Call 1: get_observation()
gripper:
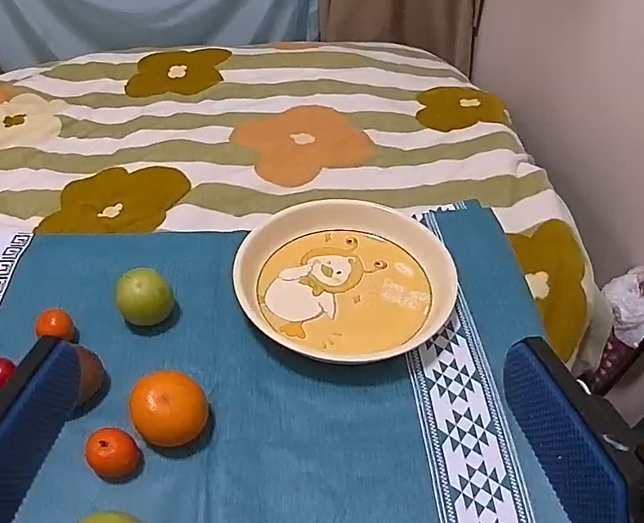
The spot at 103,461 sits 31.1 cm from the camera.
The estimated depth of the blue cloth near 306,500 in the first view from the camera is 32.7 cm.
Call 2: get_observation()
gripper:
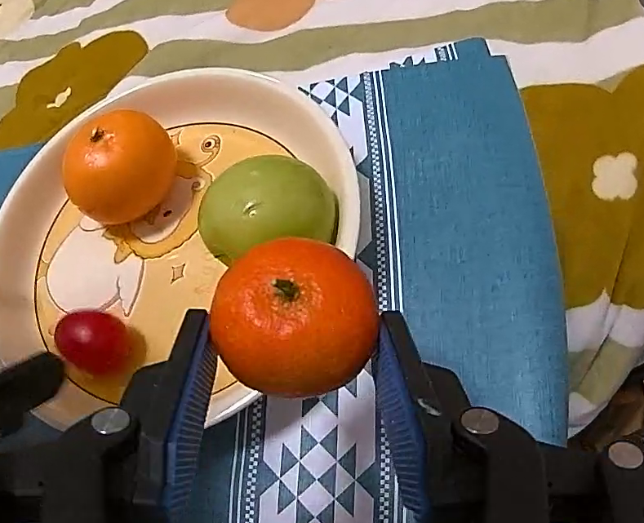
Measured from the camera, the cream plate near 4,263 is 23.2 cm away.
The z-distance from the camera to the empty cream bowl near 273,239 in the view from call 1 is 49.4 cm.
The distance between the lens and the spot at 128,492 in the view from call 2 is 6.6 cm.
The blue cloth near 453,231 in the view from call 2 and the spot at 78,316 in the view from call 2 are 17.2 cm apart.
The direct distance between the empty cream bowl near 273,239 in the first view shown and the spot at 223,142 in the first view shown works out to 55.4 cm.
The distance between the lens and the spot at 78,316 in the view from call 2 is 20.6 cm.
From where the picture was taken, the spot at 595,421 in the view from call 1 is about 8.6 cm away.
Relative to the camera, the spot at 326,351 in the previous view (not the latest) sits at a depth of 41.6 cm.
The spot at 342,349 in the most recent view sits 10.5 cm from the camera.
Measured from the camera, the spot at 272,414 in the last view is 20.4 cm away.
